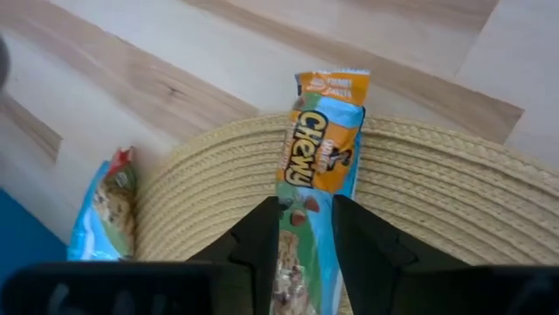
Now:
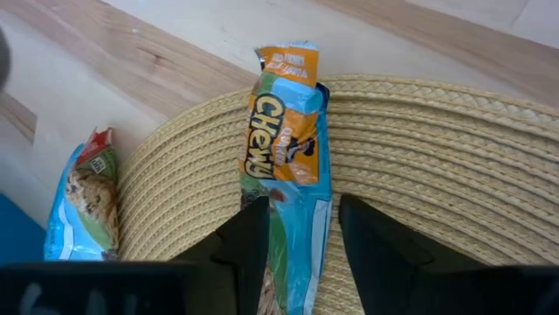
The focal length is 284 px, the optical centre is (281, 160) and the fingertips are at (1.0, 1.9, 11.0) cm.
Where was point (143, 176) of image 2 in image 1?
[160, 190]
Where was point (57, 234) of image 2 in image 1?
[80, 240]
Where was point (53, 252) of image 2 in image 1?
[75, 256]
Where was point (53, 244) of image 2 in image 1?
[76, 249]
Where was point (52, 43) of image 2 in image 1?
[80, 74]
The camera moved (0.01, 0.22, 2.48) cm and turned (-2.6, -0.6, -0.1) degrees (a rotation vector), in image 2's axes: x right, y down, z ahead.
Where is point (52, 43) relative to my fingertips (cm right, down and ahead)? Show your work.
Same point in image 1: (80, 74)
Lens distortion: small
Corrected for the turn = (80, 74) rotated by (2.6, 0.6, 0.1) degrees = (82, 60)
Shift in x = 82 − 52 = 30 px
Pixels from centre = 82 − 281 = -199 px
Depth = (focal length × move right − pixels from centre × move ahead) ÷ shift = (284 × 0.01 − (-199) × 2.48) ÷ 30 = (2.84 − (-493.52)) ÷ 30 = 496.36 ÷ 30 = 16.5 cm
Right of the camera ≈ -13.5 cm
Down from the camera ≈ -6.9 cm
From the fingertips = (right, down, depth) − fingertips = (-13.5, -6.9, 16.5) − (1.0, 1.9, 11.0) = (-14.5, -8.8, 5.5) cm
Between the fingers? no
